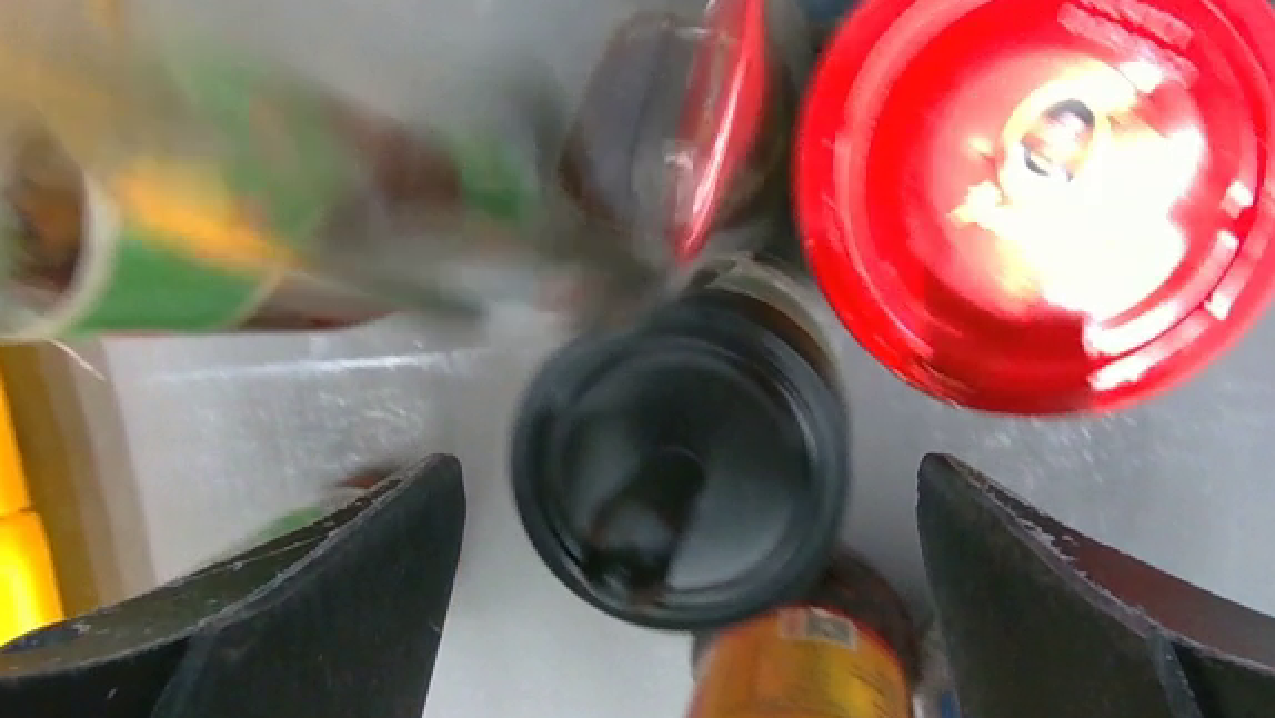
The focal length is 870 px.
From the image, the width of the black cap at <683, 441> is estimated at 0.062m.
Depth comparison of the black cap at <683, 441> and the larger red lid at <1058, 156>: the farther is the black cap.
